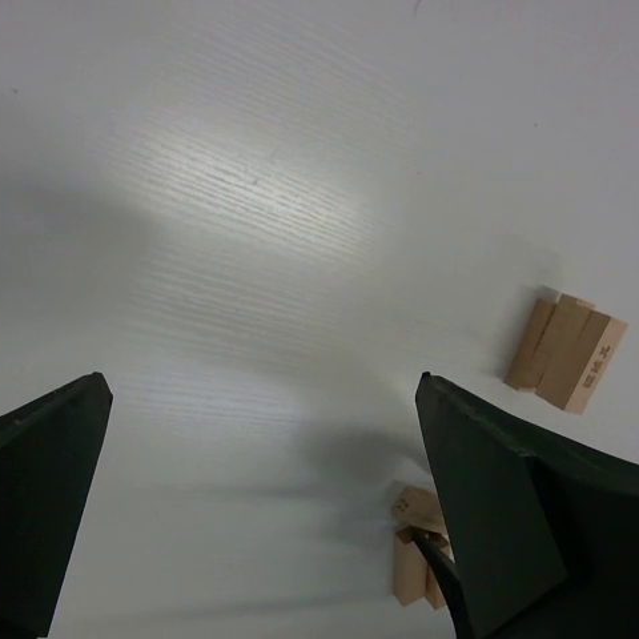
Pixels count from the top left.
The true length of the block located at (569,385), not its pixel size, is 7.4cm.
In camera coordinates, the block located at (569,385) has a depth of 38.0cm.
